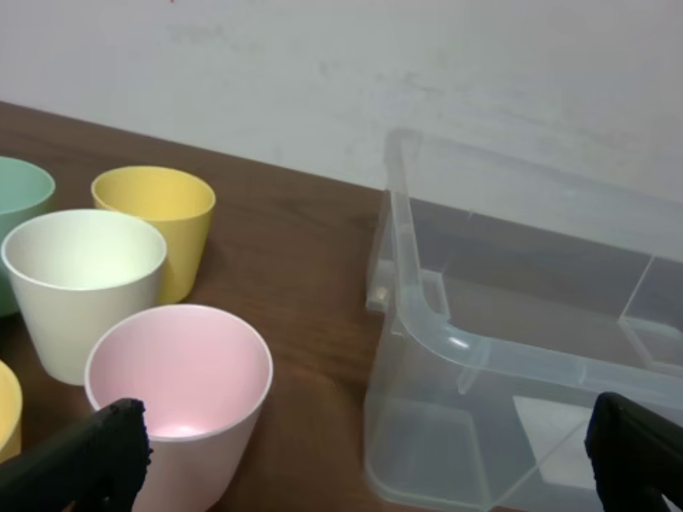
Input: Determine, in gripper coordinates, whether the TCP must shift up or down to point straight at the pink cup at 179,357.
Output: down
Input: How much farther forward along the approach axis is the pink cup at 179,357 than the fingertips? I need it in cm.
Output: 11.9
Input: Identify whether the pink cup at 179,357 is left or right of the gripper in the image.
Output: left
